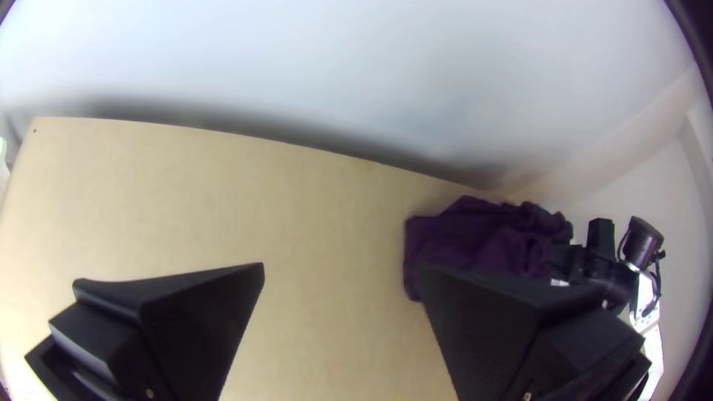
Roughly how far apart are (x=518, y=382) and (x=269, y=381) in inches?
10.76

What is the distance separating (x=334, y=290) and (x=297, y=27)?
1.210 ft

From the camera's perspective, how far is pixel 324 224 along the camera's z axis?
1.139 ft

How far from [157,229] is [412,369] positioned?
1.288ft

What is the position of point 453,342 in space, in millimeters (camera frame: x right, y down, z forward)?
(40, 48, 73)

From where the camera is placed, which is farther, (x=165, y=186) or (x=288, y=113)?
(x=288, y=113)

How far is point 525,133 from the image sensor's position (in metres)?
0.562

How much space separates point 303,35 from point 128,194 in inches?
12.64

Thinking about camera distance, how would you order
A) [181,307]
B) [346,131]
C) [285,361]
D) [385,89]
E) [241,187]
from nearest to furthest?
[181,307], [285,361], [241,187], [385,89], [346,131]

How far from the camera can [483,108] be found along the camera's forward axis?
48.0 cm

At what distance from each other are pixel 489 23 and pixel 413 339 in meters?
0.517

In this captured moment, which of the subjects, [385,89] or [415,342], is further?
[385,89]

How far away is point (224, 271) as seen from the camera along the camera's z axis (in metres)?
0.079

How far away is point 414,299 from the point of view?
367 millimetres

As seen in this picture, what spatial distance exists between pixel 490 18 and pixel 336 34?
25.5 cm

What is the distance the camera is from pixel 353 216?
14.76 inches

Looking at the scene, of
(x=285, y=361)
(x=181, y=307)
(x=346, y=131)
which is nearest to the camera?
(x=181, y=307)

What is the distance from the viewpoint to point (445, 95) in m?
0.447

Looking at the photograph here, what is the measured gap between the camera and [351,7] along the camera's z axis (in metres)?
0.278

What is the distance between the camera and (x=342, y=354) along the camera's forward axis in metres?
0.283

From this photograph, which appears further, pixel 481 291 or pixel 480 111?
pixel 480 111

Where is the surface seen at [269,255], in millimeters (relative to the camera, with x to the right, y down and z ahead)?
(-82, 60, 294)

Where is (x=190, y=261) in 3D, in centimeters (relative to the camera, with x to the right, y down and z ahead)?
(-16.4, 6.2, 24.6)
